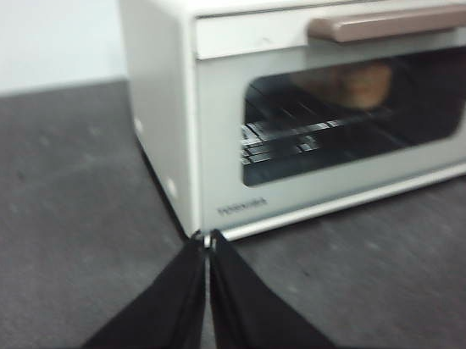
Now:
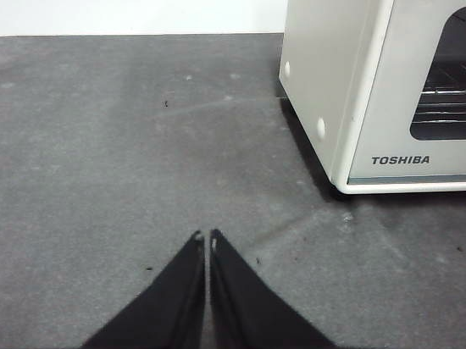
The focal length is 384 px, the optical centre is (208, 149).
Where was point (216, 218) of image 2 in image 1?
[84, 303]
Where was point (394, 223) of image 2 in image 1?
[252, 261]
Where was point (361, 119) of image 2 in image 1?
[197, 182]
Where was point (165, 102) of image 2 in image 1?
[20, 175]
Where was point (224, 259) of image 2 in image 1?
on the gripper
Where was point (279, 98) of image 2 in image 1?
[140, 150]
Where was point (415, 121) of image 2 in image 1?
[242, 172]
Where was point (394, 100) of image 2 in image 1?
[221, 161]
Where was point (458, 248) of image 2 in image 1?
[306, 273]
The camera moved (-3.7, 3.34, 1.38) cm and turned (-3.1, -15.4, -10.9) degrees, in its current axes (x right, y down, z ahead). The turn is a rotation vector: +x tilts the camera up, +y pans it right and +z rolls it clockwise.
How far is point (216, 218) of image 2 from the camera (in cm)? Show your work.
Same point in image 1: (84, 303)
Lens distortion: small
Without the rotation = (84, 303) rotated by (3.1, 15.4, 10.9) degrees = (169, 257)
Parallax in x = 169 − 216 = -47 px
Pixels from centre = 169 − 208 = -39 px
Depth = (focal length × move right − pixels from centre × move ahead) ÷ parallax = (384 × (-3.7) − (-39) × 1.38) ÷ (-47) = (-1420.8 − (-53.82)) ÷ (-47) = -1366.98 ÷ (-47) = 29.1 cm
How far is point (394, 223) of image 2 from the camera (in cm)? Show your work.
Same point in image 1: (252, 261)
Lens distortion: small
Without the rotation = (252, 261) rotated by (3.1, 15.4, 10.9) degrees = (339, 262)
Parallax in x = 339 − 394 = -55 px
Pixels from centre = 339 − 208 = 131 px
Depth = (focal length × move right − pixels from centre × move ahead) ÷ parallax = (384 × (-3.7) − 131 × 1.38) ÷ (-55) = (-1420.8 − 180.78) ÷ (-55) = -1601.58 ÷ (-55) = 29.1 cm
